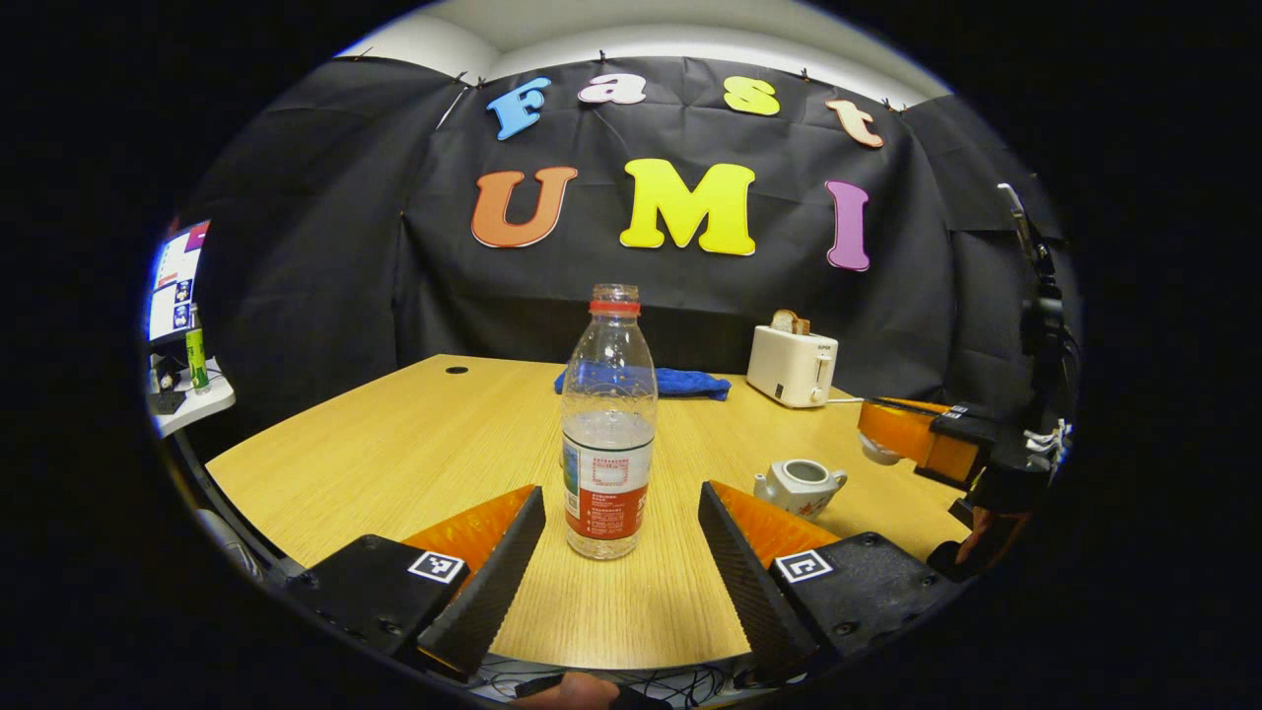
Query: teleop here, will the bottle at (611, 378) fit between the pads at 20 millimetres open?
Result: nope
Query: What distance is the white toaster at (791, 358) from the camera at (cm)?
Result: about 52.1 centimetres
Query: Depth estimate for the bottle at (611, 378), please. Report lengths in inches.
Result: about 6.3 inches
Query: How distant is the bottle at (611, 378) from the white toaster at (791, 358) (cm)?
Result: about 47.2 centimetres
